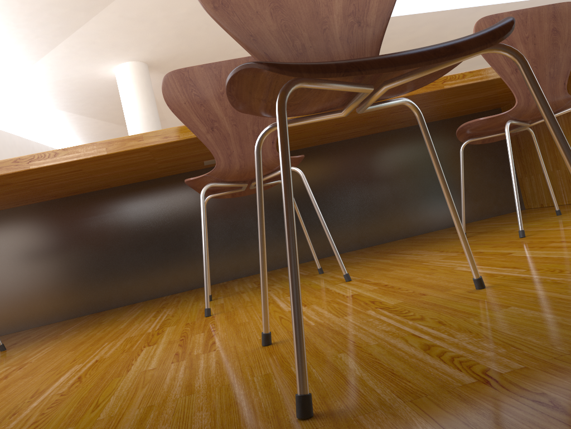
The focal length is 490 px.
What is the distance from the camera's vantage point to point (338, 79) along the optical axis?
634 mm

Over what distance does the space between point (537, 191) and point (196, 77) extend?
1905mm

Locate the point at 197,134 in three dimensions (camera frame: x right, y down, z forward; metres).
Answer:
(-0.25, -0.23, 1.41)

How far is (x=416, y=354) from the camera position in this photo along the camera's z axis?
0.62m

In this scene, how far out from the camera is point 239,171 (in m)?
1.45

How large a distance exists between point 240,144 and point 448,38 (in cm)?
734

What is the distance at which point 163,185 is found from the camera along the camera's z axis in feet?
7.78

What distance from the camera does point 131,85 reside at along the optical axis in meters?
6.28

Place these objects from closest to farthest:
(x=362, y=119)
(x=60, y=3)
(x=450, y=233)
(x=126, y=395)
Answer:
(x=126, y=395) < (x=362, y=119) < (x=450, y=233) < (x=60, y=3)

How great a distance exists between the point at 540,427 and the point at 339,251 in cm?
210

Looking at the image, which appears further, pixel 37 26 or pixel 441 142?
pixel 37 26

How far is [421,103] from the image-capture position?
1994 millimetres

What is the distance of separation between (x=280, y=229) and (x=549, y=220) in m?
1.17

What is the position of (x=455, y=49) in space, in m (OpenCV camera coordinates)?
(0.19, -0.19, 0.56)

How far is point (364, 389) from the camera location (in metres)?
0.54

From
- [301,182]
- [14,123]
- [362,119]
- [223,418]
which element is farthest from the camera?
[14,123]

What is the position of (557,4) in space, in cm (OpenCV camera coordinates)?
(86, -66, 157)

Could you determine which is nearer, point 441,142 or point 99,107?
point 441,142

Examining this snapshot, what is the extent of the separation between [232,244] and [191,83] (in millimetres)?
1130

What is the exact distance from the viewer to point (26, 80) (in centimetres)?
610

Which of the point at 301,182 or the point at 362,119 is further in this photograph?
the point at 301,182

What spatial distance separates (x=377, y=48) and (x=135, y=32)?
213 inches

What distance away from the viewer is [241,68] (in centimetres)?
60
